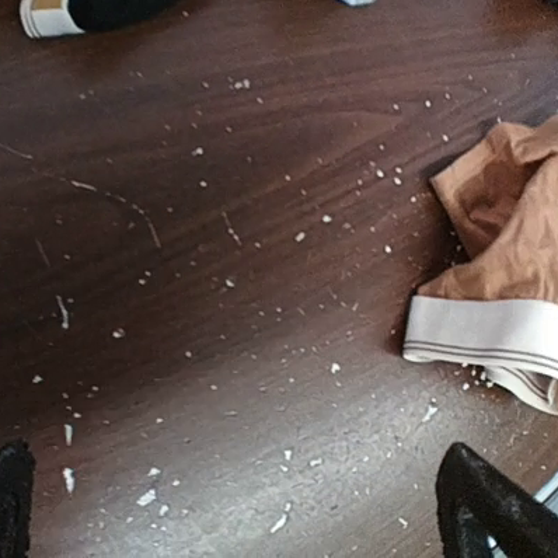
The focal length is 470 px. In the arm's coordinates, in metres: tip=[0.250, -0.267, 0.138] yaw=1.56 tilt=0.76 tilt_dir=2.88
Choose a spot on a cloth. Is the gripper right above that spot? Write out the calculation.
Cloth: at (520, 311)
Going straight down, the gripper lands at: (178, 422)
Offset right in the image ≈ 0.155 m
Offset up in the image ≈ 0.045 m
Image right, in the arm's axes = (cos(yaw), sin(yaw)) = (cos(1.56), sin(1.56)) = (0.011, 1.000)
Image up, in the arm's axes = (-sin(yaw), cos(yaw)) = (-1.000, 0.011)
Move = offset right × image right + offset up × image up = 0.155 × (0.011, 1.000) + 0.045 × (-1.000, 0.011) = (-0.043, 0.155) m
Target = tip + move = (0.250, -0.267) + (-0.043, 0.155) = (0.207, -0.112) m
Distance to move = √((-0.043)² + 0.155²) = 0.161 m
Lined up (within 0.02 m)? 0.161 ≥ 0.02, so no
